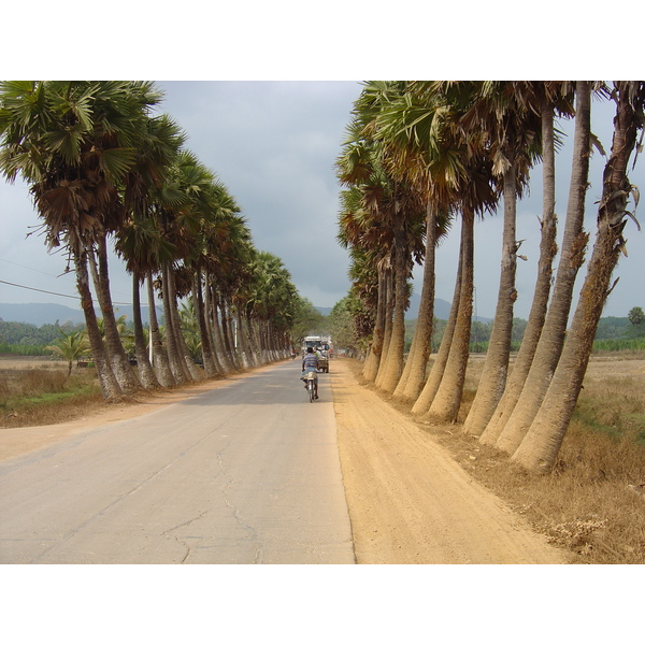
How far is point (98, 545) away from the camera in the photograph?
18.3 feet

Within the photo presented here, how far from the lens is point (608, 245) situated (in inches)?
314

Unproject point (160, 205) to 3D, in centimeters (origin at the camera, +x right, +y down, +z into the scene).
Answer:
(-706, -509, 2664)

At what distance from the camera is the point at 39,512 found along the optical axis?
6.71 metres

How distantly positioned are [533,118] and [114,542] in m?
10.1

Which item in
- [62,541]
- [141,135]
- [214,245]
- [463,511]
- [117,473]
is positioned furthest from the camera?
[214,245]

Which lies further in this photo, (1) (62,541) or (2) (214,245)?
(2) (214,245)

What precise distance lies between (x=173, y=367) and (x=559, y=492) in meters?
24.8

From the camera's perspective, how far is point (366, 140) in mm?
20500

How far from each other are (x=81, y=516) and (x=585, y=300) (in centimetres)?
669

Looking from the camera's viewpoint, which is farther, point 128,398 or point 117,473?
point 128,398

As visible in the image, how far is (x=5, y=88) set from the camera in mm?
16312

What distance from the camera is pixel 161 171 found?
21.0 meters

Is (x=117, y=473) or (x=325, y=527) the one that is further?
(x=117, y=473)

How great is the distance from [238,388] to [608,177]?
21.7m

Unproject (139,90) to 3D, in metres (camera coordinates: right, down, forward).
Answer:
(-5.74, -7.26, 19.14)

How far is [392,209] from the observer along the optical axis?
23.4 m

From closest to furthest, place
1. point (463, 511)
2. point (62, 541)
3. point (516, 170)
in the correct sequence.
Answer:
1. point (62, 541)
2. point (463, 511)
3. point (516, 170)

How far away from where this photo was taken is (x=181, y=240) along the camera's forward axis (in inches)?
1089

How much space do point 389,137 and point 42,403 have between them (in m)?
15.9

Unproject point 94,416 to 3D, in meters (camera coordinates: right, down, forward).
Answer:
(-6.36, 2.62, 17.00)

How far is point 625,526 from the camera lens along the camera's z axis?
231 inches

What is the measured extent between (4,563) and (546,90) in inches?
362
